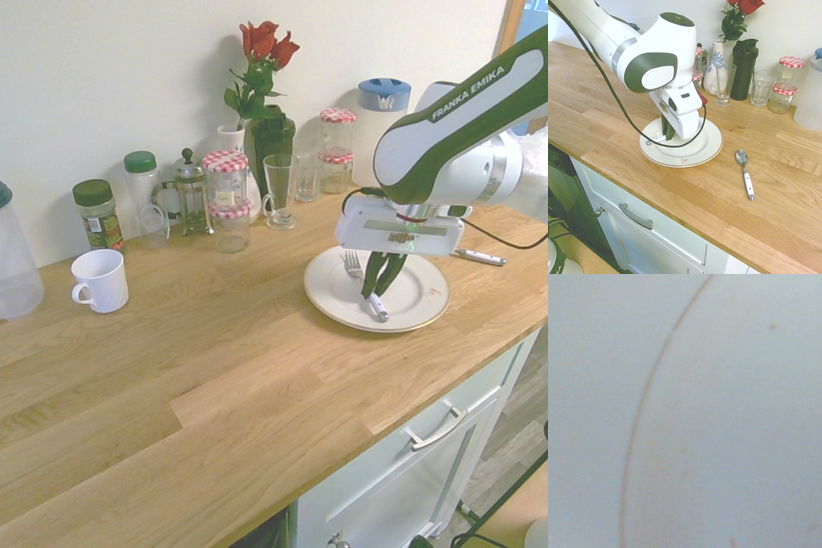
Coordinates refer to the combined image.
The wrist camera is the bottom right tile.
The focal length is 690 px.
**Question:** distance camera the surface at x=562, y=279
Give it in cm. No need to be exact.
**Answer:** 16 centimeters

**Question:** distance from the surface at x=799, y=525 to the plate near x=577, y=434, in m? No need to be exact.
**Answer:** 0.06 meters

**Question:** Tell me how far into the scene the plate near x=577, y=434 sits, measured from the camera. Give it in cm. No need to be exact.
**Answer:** 17 centimeters

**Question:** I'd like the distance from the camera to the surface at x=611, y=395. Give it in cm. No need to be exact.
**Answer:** 16 centimeters

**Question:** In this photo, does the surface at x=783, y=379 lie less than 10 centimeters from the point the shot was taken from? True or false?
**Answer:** False

